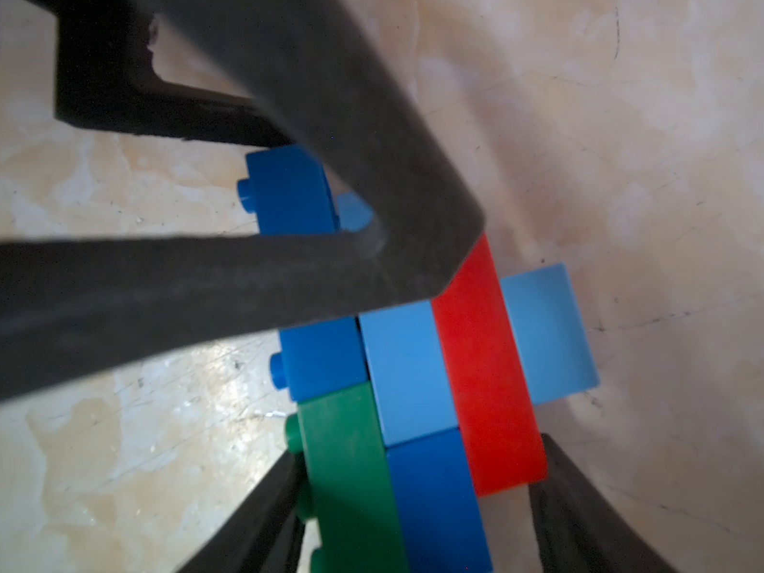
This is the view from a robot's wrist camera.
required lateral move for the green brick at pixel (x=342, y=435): left
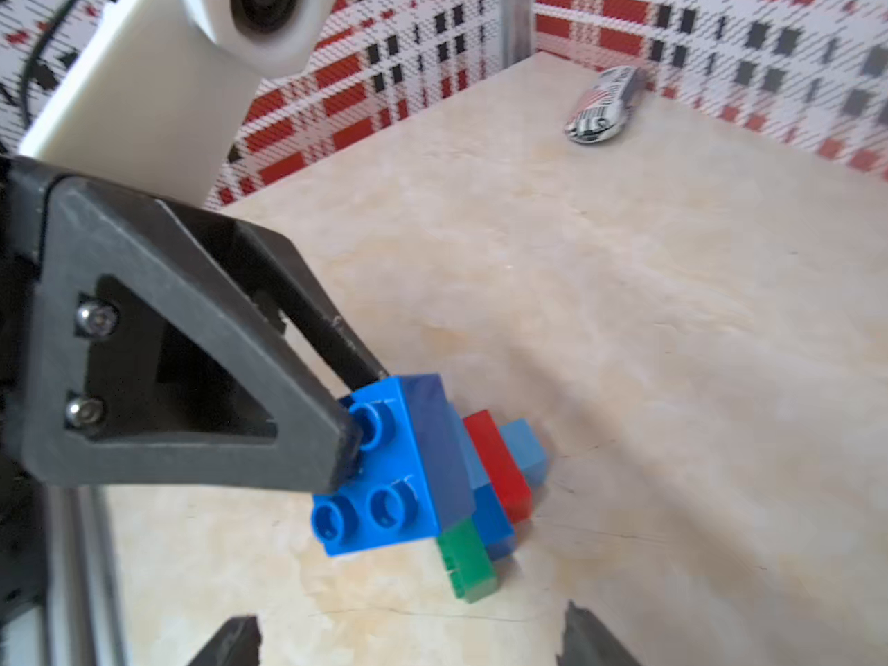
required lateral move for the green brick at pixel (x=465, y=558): right
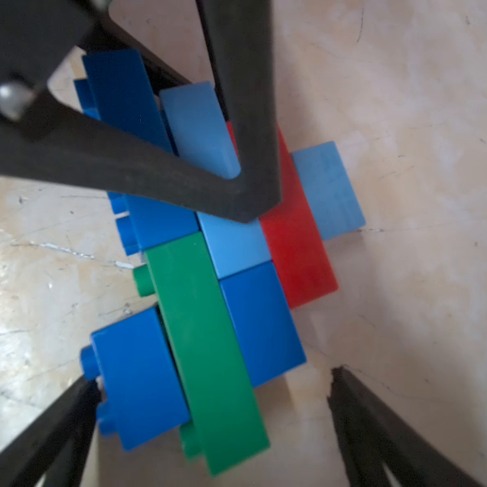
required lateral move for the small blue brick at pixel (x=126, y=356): left
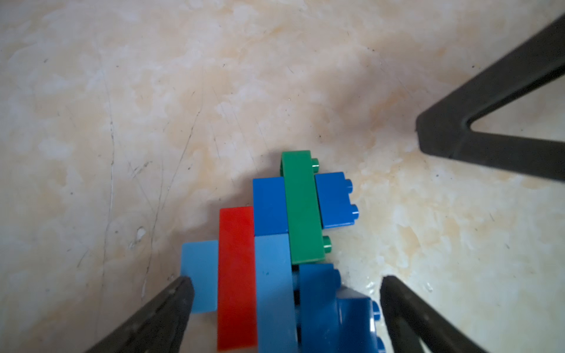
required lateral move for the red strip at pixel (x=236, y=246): left
